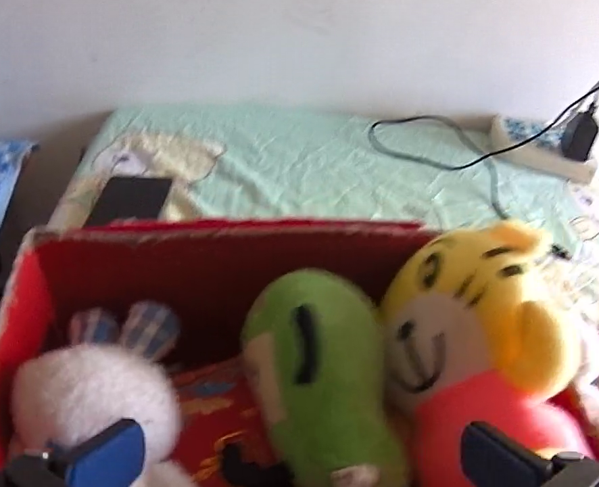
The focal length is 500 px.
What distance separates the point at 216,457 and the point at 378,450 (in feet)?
0.315

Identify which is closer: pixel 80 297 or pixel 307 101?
pixel 80 297

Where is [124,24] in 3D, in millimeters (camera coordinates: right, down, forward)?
(-229, -294, 594)

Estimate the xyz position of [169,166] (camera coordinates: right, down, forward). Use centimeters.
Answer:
(-14.8, -9.0, 55.7)

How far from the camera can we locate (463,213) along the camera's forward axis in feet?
1.808

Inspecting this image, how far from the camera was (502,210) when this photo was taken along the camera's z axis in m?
0.569

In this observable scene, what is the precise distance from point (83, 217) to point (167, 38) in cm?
28.6

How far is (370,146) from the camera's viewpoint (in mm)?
641

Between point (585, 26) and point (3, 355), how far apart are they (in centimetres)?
78.5

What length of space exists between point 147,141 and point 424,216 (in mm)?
343

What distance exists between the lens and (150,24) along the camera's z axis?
598 mm

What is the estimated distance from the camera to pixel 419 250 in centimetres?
30.5

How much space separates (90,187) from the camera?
20.19 inches

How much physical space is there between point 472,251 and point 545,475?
0.169 meters

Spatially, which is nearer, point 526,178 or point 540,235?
point 540,235

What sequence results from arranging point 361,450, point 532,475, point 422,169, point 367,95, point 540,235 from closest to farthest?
1. point 532,475
2. point 361,450
3. point 540,235
4. point 422,169
5. point 367,95

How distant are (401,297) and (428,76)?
49.6 centimetres

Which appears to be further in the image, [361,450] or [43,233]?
[43,233]

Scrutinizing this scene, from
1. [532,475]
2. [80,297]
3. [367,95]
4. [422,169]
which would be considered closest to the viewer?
[532,475]

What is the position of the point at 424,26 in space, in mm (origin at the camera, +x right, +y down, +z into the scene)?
(166, -297, 621)

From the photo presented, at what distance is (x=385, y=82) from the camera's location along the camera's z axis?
67.5 centimetres

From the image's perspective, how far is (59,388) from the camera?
0.191 m

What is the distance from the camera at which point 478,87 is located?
2.234ft
